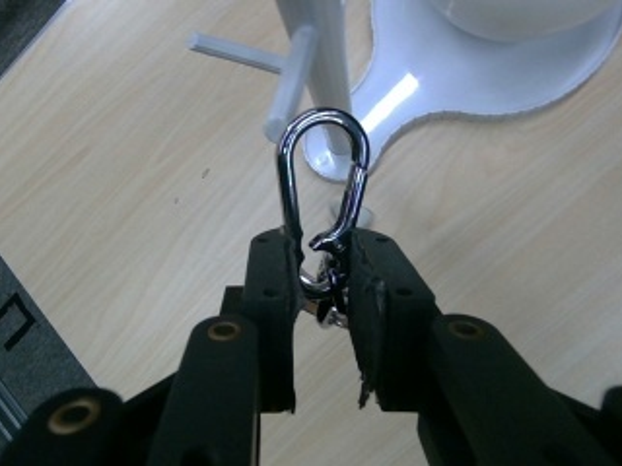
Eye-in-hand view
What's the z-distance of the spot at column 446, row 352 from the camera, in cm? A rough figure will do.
about 7 cm

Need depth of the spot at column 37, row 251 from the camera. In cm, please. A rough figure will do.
about 36 cm

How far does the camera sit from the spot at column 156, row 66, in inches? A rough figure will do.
about 14 in

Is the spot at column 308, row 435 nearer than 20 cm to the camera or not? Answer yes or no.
no

